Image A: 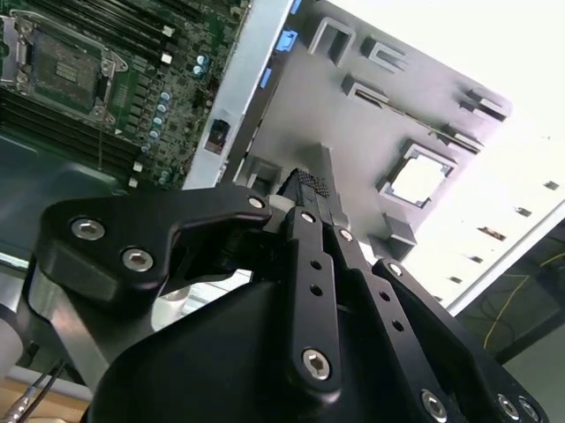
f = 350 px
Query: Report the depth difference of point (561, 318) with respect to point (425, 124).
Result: roughly 1229 millimeters
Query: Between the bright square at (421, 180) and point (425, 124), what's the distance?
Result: roughly 56 millimeters
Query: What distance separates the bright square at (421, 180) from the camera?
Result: roughly 362 millimeters
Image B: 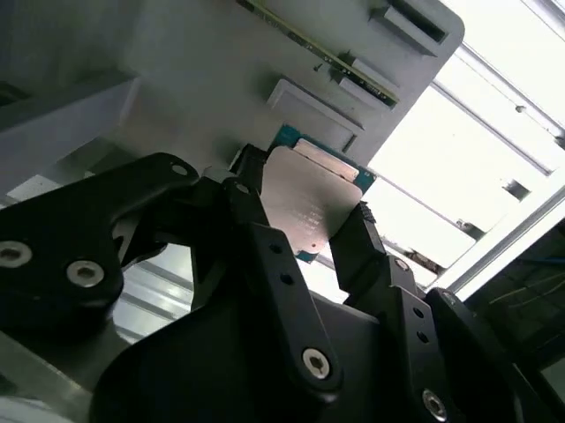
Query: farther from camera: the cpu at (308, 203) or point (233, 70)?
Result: point (233, 70)
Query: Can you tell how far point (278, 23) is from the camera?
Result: roughly 169 millimeters
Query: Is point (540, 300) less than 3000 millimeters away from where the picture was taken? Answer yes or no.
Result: yes
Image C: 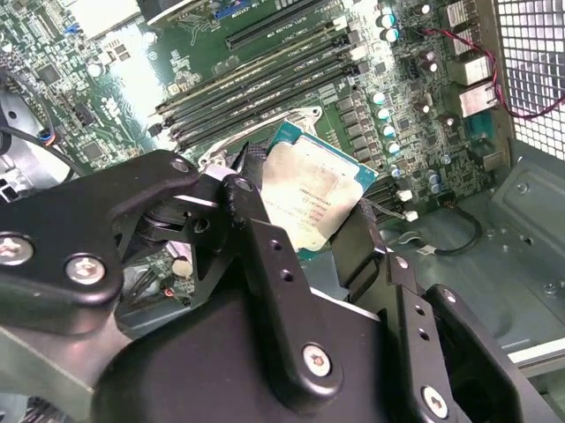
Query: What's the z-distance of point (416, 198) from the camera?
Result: roughly 295 millimeters
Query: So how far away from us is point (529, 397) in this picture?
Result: roughly 86 millimeters
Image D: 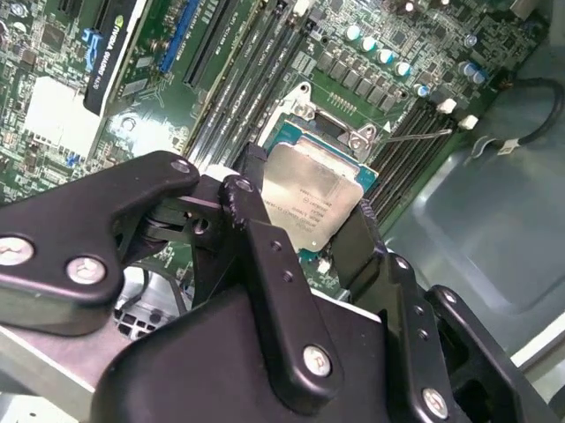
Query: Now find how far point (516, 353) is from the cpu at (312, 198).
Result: roughly 106 millimeters
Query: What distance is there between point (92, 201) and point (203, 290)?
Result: roughly 40 millimeters
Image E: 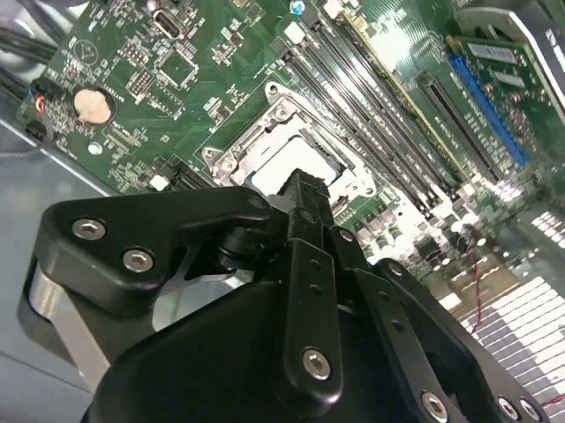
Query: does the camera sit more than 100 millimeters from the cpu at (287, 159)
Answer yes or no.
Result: yes
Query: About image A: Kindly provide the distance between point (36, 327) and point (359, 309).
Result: roughly 79 millimeters
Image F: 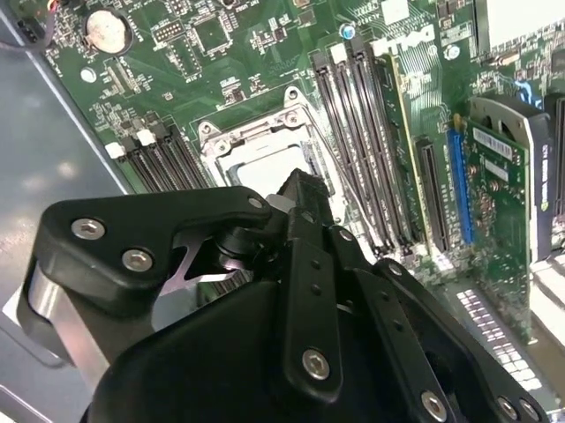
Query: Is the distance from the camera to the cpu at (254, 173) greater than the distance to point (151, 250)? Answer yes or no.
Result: yes
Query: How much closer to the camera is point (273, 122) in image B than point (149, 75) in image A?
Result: 116 millimeters
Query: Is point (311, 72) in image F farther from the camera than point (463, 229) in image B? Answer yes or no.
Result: no
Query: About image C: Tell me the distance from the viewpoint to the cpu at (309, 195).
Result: roughly 147 millimeters
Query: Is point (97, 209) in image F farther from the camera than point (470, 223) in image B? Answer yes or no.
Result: no
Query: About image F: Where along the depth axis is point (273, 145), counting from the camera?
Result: roughly 215 millimeters
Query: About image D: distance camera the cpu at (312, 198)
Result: roughly 147 millimeters
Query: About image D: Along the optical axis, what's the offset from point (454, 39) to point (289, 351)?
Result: roughly -167 millimeters
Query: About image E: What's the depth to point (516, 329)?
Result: roughly 234 millimeters
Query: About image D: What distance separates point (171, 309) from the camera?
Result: roughly 337 millimeters
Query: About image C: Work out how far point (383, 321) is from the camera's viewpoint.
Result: roughly 97 millimeters
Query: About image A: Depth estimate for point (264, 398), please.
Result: roughly 62 millimeters
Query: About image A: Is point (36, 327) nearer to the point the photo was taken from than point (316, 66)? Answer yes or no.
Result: yes
